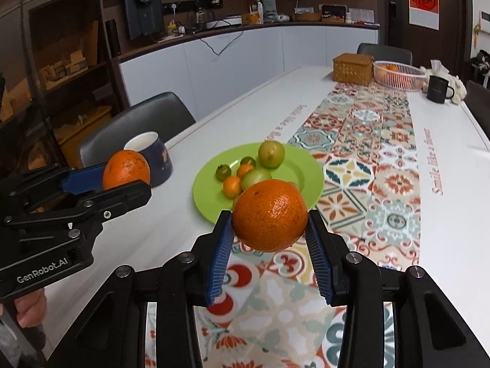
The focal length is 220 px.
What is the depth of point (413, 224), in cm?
27.3
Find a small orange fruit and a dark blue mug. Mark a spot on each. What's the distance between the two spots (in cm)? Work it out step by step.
Small orange fruit: at (271, 213), depth ≈ 10.4 cm
Dark blue mug: at (158, 167), depth ≈ 38.4 cm
Difference in the image plane ≈ 21.4 cm
Depth difference = 38.4 - 10.4 = 28.0 cm
Distance = sqrt(difference in the image plane^2 + depth difference^2) = sqrt(21.4^2 + 28.0^2) = 35.2 cm
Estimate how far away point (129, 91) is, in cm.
84.0
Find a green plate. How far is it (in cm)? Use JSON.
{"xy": [301, 169], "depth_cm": 39.0}
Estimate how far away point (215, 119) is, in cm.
63.7
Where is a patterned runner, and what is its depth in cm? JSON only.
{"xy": [271, 323], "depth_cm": 19.1}
